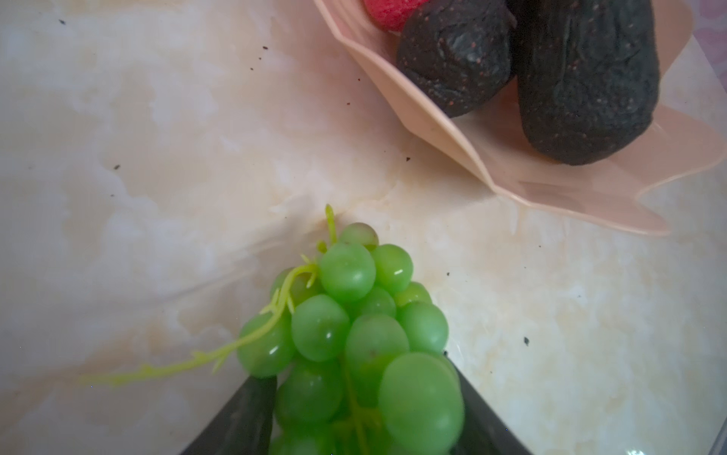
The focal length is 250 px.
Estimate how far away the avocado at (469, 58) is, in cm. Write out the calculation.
Real size ~ 5.3 cm
Edge pixels: (396, 58), (511, 58)
Size in pixels = 511 - 396 = 115 px
Distance from the camera = focal length * real size / size in pixels = 250 * 5.3 / 115 = 11.5 cm
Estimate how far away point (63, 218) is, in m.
0.093
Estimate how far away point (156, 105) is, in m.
0.112
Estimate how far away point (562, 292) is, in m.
0.166
